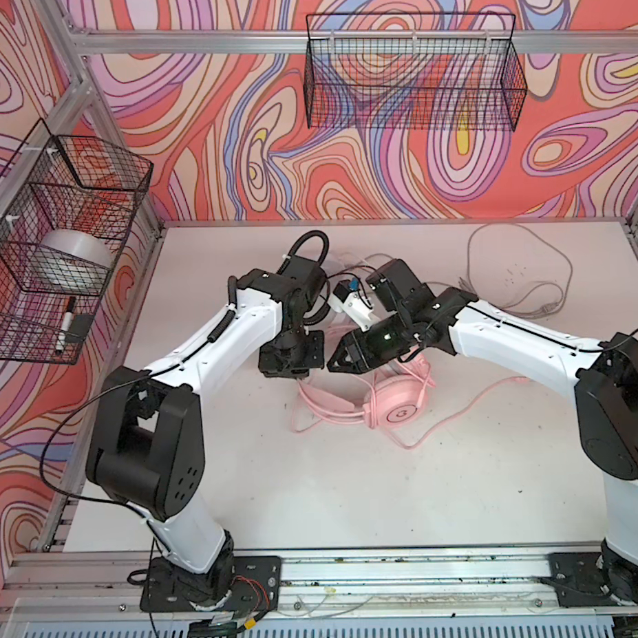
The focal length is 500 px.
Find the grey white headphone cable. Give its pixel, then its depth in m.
(570, 277), 1.141 m
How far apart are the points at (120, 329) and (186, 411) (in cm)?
74.6
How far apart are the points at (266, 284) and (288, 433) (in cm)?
37.0
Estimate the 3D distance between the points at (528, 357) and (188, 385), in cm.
36.1
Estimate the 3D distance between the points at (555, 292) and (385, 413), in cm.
49.4
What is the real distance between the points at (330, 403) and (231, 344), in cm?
30.4
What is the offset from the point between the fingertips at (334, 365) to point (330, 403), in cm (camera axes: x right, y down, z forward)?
-0.3, 5.3, -4.1
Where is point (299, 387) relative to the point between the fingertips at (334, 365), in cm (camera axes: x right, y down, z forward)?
-5.6, 3.1, -2.0
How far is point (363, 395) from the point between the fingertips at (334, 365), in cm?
7.3
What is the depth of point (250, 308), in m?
0.595
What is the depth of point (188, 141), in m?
1.104
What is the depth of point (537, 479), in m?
0.863
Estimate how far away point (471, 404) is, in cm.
94.4
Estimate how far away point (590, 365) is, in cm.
52.0
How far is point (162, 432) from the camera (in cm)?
45.4
